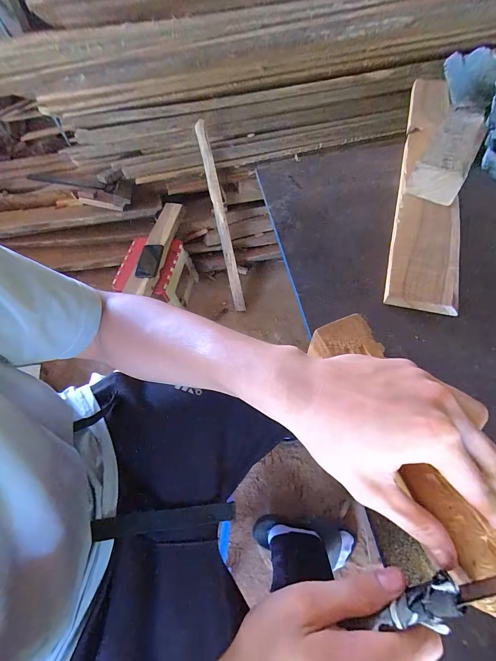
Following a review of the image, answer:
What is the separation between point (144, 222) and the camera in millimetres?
1255

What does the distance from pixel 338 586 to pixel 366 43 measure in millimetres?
1462

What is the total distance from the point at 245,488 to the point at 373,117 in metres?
1.336

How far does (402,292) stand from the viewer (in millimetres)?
317

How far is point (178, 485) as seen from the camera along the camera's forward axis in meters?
0.402

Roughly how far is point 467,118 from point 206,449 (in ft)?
1.896

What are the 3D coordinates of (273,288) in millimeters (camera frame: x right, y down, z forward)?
(106, -164, 1212)

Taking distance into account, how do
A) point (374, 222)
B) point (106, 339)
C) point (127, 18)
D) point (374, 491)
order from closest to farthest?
point (374, 491)
point (106, 339)
point (374, 222)
point (127, 18)

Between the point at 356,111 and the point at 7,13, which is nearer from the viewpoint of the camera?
the point at 356,111

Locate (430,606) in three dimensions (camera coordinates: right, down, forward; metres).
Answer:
(0.101, 0.153, 0.158)

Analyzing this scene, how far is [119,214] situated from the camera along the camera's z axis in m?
1.277

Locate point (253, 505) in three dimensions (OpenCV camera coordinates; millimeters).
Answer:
(18, 528, 870)

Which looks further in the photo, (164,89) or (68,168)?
(68,168)

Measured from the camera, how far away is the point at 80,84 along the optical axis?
3.683 feet

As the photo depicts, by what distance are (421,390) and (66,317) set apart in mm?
283

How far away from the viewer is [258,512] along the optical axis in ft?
2.817

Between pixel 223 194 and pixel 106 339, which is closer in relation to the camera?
pixel 106 339

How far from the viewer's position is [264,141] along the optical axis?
114.1cm

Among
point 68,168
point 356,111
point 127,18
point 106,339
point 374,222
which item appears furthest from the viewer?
point 68,168

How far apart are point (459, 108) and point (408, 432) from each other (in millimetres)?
476

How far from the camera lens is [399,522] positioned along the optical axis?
6.83 inches

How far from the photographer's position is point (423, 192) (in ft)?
1.250

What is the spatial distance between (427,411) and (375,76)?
1.312 meters
